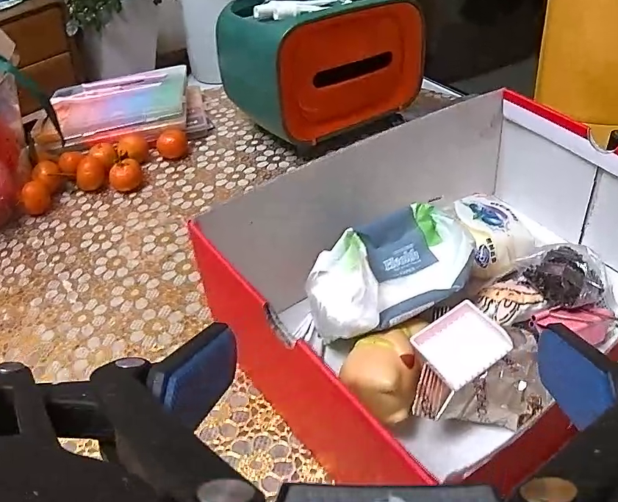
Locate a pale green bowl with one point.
There isn't a pale green bowl in this view.
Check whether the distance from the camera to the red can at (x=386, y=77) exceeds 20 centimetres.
There isn't a red can in this view.
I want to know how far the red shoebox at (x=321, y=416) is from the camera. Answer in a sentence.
The distance between the lens and the red shoebox at (x=321, y=416) is 25.7 centimetres.
